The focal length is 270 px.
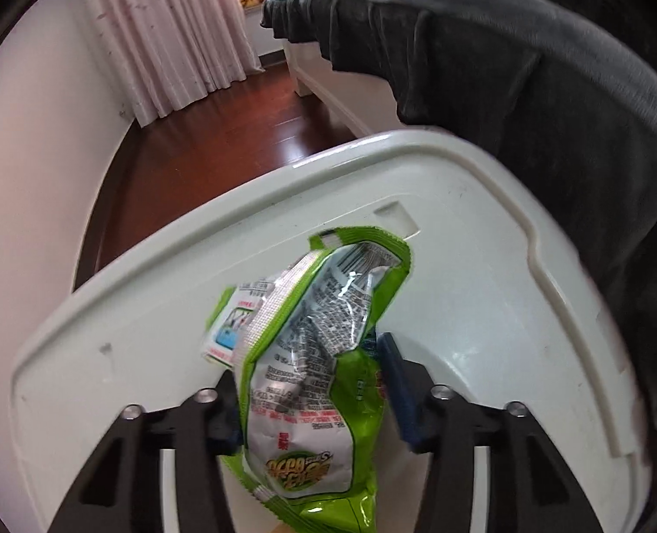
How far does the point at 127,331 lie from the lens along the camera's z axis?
0.145 meters

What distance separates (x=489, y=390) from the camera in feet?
0.339

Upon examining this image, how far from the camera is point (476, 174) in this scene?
0.164 meters

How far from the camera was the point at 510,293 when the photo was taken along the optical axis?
0.408 feet

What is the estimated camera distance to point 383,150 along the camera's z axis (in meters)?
0.180

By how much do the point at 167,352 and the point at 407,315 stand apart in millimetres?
140

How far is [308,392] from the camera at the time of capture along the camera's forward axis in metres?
0.073

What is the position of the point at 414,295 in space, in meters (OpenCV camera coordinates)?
(0.045, 0.015, 0.133)

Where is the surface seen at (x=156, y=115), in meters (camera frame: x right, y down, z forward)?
(-1.026, -0.924, 1.170)

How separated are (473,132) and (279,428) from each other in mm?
248

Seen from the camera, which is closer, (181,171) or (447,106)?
(447,106)

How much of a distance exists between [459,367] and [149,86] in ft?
5.704

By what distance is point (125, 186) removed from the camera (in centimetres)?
92.2

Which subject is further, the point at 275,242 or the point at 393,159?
the point at 393,159

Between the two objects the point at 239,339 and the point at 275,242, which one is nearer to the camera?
the point at 239,339

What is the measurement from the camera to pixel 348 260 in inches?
3.72

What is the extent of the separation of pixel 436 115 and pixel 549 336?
0.744ft
